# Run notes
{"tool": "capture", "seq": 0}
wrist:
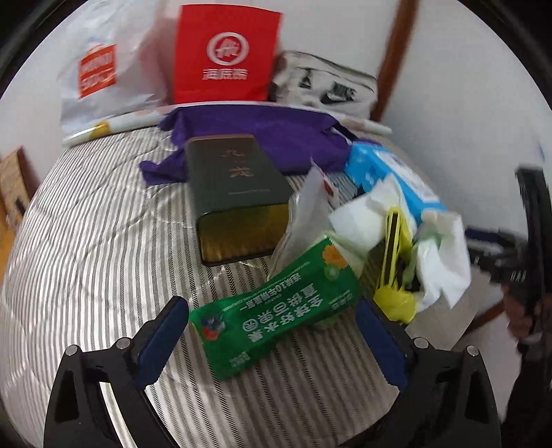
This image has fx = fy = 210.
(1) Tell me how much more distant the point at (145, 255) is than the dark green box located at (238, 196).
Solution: Approximately 26 mm.
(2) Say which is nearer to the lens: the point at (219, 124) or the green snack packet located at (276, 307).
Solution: The green snack packet located at (276, 307).
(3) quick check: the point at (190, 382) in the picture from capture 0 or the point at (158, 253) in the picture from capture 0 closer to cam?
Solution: The point at (190, 382) in the picture from capture 0.
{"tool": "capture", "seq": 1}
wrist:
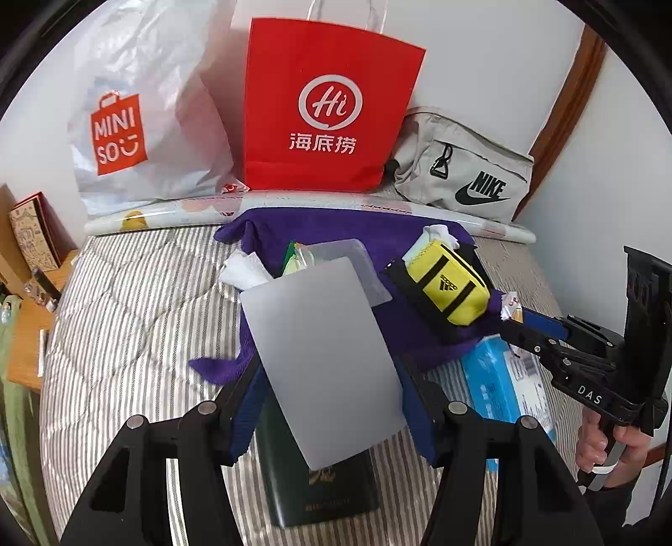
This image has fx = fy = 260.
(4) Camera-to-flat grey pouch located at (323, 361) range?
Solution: Approximately 99 mm.
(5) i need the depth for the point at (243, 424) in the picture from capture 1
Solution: Approximately 76 mm.
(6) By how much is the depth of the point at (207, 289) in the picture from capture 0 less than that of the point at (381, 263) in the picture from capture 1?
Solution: 175 mm.
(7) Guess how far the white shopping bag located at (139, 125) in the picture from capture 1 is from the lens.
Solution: Approximately 181 mm.
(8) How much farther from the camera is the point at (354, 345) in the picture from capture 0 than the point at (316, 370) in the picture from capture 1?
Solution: 54 mm.
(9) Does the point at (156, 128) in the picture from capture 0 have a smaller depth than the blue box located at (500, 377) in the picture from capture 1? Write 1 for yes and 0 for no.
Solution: 0
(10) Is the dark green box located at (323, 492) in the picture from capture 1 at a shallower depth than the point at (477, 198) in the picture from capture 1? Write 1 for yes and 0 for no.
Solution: 1
